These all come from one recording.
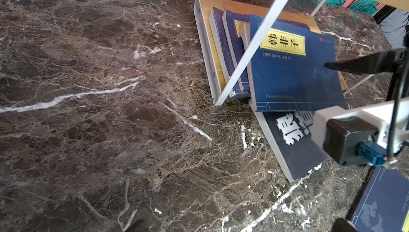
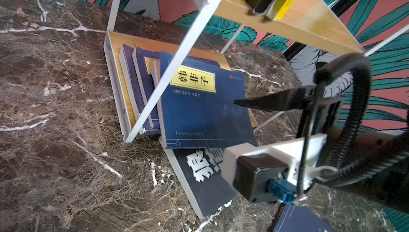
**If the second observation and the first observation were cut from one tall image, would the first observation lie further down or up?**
down

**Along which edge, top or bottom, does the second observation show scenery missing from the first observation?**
top

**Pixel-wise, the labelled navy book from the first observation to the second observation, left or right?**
left

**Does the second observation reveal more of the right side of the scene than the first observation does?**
yes

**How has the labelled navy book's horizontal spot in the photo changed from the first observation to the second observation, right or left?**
left

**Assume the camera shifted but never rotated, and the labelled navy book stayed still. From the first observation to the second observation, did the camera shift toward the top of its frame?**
yes

